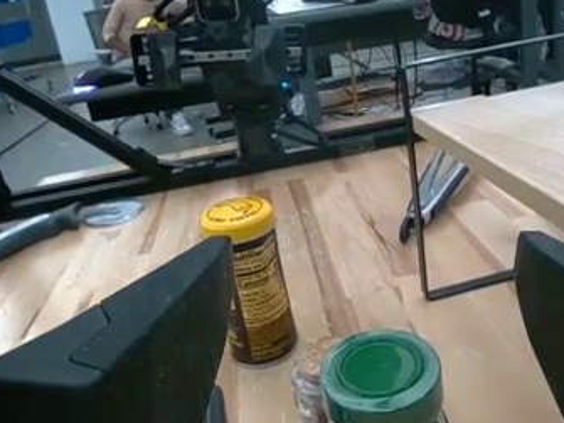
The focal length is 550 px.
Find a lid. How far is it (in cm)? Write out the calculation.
Position in the image: (383, 388)
Endpoints: (322, 386), (441, 386)
Span in pixels = 441 − 322 = 119 px
Actual span ≈ 4.2 cm
Distance = focal length × actual span ÷ span in pixels = 550 × 4.2 ÷ 119 = 19.4 cm
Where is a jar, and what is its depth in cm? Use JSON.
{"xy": [303, 383], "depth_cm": 28.0}
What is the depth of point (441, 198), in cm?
56.0
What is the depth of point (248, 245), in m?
0.344
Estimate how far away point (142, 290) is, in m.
0.079
